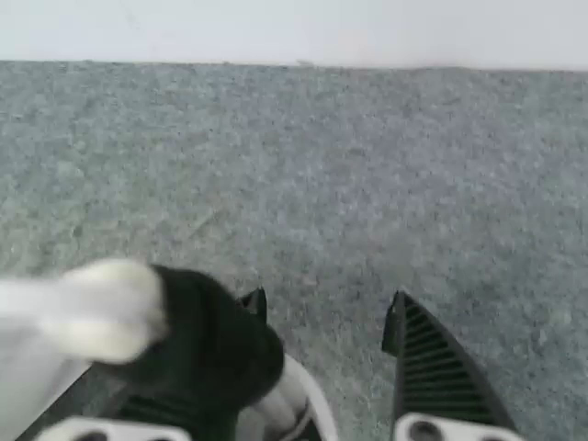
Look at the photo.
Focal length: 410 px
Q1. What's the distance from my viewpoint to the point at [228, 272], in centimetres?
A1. 25.8

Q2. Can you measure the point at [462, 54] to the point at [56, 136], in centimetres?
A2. 33.3

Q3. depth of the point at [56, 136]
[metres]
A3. 0.330

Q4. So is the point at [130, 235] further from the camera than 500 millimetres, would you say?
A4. no

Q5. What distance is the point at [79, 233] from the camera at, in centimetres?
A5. 27.9

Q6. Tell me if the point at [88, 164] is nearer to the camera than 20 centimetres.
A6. no

